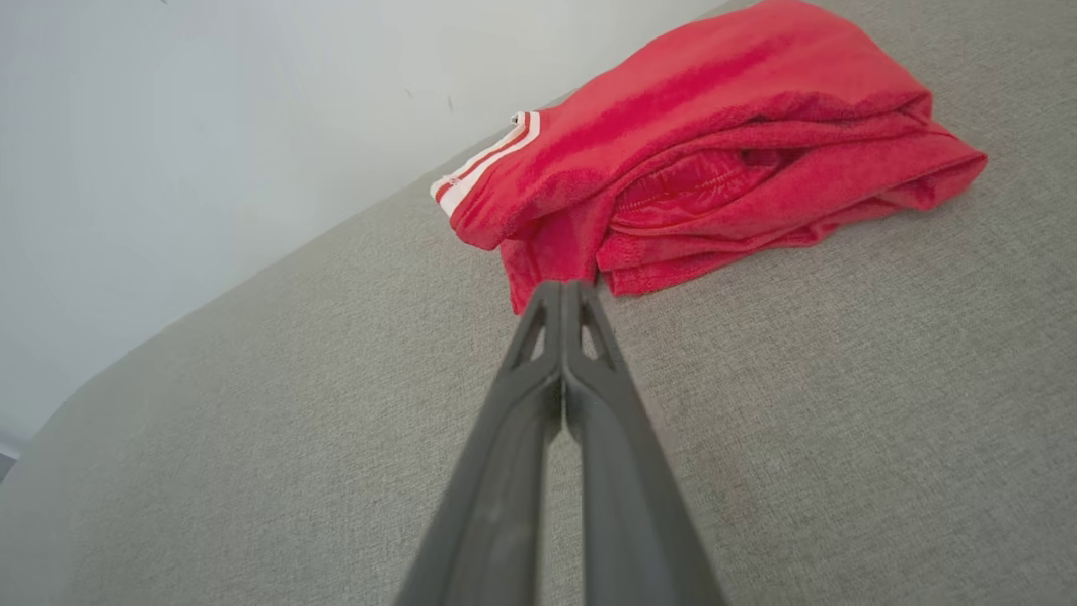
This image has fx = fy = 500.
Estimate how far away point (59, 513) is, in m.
0.358
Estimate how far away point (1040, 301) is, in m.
0.163
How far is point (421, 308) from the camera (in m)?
0.296
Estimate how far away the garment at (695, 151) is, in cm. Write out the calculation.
Physical size ≈ 19.6 cm
Edge pixels: (451, 227), (918, 82)
Size in pixels = sqrt((918 - 451)^2 + (227 - 82)^2) = 489 px
Distance = focal length * physical size / size in pixels = 500 * 19.6 / 489 = 20.0 cm
